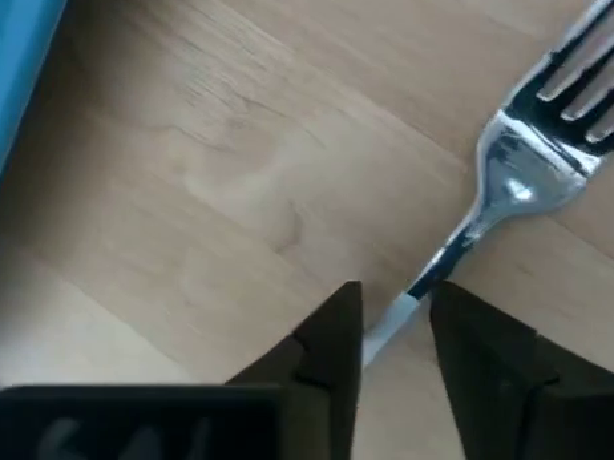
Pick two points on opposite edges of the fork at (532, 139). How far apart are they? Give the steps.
Real size: about 2.6 cm
Edges: (501, 107), (582, 191)
Size in the image = sqrt((582 - 501)^2 + (191 - 107)^2) = 117 px
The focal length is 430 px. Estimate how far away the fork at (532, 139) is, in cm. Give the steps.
Depth = focal length * real size / size in the image = 430 * 2.6 / 117 = 9.6 cm
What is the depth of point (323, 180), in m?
0.11
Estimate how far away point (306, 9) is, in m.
0.10
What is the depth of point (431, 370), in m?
0.11
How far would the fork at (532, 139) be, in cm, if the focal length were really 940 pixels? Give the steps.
Depth = focal length * real size / size in the image = 940 * 2.6 / 117 = 20.9 cm
